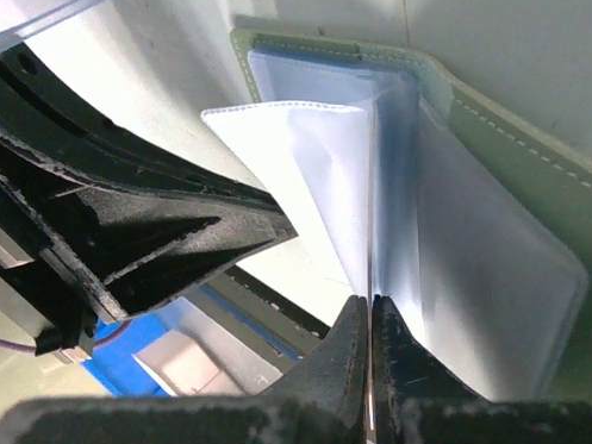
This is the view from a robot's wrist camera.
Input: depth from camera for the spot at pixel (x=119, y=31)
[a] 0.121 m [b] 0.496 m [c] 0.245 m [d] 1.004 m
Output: [c]
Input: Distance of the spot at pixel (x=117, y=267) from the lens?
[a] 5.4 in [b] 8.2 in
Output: [b]
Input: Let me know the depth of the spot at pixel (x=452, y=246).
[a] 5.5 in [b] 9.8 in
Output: [a]
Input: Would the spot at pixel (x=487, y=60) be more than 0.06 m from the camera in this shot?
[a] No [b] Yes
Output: [b]
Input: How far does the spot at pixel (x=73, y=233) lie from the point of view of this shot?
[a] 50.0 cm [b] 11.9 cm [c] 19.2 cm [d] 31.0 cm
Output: [c]
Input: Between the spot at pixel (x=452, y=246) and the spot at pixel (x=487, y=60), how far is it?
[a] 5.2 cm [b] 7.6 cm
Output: [a]
